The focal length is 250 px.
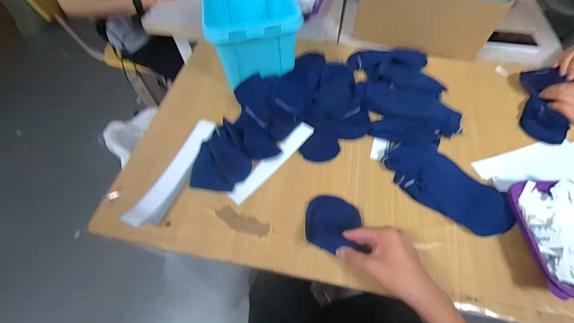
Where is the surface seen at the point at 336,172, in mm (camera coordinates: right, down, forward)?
(99, 21, 489)

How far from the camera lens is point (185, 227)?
428 millimetres

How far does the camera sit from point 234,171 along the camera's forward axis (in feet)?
1.546

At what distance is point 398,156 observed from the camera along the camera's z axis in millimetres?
481

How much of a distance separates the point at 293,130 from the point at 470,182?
344 millimetres

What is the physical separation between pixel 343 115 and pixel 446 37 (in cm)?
38.7

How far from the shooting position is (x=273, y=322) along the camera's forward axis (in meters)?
0.564

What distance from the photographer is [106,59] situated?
1.184 meters

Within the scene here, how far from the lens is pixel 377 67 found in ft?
1.960

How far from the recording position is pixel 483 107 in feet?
1.852

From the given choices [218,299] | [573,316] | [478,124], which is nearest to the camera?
[573,316]

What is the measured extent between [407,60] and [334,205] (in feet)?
1.391

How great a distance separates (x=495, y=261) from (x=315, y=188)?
31.4cm

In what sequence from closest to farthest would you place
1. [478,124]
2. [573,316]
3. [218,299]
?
[573,316]
[478,124]
[218,299]

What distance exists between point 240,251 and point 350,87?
412 mm

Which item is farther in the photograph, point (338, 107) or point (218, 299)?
point (218, 299)

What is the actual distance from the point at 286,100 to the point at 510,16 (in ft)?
2.824

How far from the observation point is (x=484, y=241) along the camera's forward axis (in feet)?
1.371

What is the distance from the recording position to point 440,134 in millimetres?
519

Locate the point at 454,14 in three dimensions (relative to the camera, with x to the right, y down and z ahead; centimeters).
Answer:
(41.0, -36.2, 60.7)

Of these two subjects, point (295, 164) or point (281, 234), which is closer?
point (281, 234)

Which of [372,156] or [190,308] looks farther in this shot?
[190,308]

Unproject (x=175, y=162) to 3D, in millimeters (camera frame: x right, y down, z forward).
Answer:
(-210, 2, 467)
